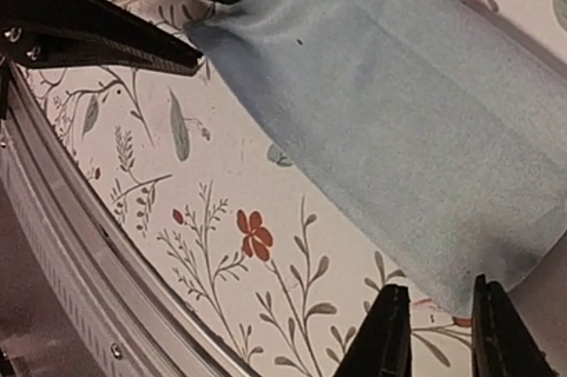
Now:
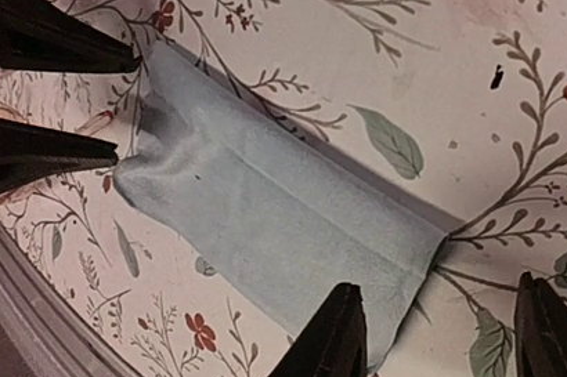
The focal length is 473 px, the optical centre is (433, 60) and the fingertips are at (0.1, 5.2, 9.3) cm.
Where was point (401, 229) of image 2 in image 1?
out of view
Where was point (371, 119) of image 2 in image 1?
out of view
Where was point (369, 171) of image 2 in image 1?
[548, 52]
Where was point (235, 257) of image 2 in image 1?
[330, 145]
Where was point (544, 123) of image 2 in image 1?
out of view
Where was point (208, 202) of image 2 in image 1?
[308, 73]
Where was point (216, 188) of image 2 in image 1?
[325, 56]
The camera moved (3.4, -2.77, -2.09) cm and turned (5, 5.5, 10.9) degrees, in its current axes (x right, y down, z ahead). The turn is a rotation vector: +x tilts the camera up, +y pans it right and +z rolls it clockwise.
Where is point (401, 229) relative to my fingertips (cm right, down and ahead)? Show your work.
In image 1: out of view, so can't triangulate
Depth by eye ~ 12.0 cm
Right of the camera ~ -0.9 cm
Down from the camera ~ 4.5 cm
From the fingertips = (right, down, depth) - fingertips = (-0.9, 4.5, 12.0) - (0.1, 5.2, 9.3) = (-1.0, -0.7, 2.7) cm
Would the fingertips close on that exact spot? no
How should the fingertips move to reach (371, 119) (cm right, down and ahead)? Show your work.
In image 1: out of view, so can't triangulate
Depth by eye ~ 13.1 cm
Right of the camera = (x - centre x) * depth / focal length = (371 - 433) * 13.1 / 473 = -1.7 cm
Down from the camera = (y - centre y) * depth / focal length = (119 - 60) * 13.1 / 473 = 1.6 cm
From the fingertips = (right, down, depth) - fingertips = (-1.7, 1.6, 13.1) - (0.1, 5.2, 9.3) = (-1.8, -3.6, 3.8) cm
Would the fingertips close on that exact spot? no
